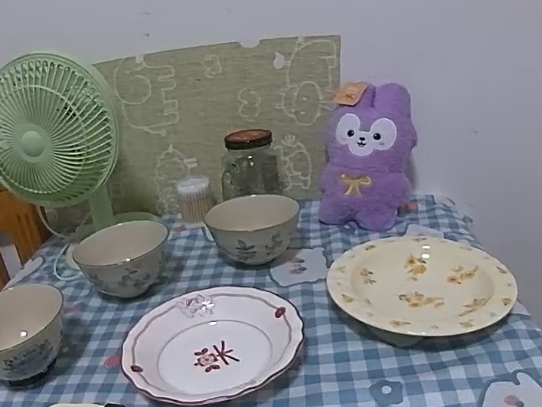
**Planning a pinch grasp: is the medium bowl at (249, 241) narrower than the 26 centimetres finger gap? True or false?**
true

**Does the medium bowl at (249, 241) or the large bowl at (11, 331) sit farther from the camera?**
When the medium bowl at (249, 241) and the large bowl at (11, 331) are compared by camera distance, the farther is the medium bowl.

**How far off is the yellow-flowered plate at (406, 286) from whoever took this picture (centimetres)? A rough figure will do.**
The camera sees the yellow-flowered plate at (406, 286) at a depth of 54 centimetres.

